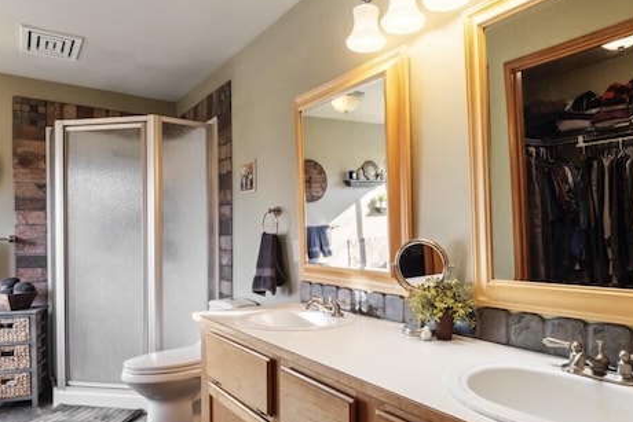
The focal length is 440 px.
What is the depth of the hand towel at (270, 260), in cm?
240.6
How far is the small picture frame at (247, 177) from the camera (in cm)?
277.1
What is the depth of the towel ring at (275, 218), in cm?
248.8
